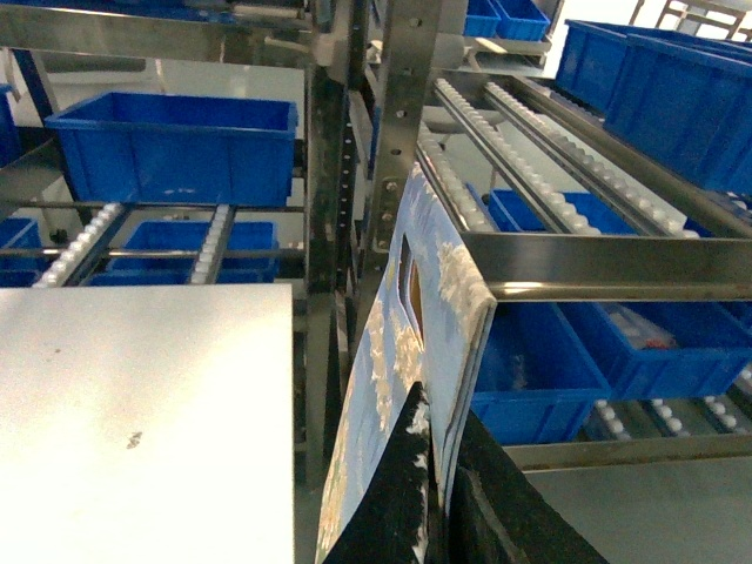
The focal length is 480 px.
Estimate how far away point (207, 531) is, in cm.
42.0
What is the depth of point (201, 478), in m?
0.453
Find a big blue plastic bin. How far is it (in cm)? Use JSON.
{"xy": [134, 147], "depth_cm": 95.0}
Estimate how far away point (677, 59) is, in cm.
78.0
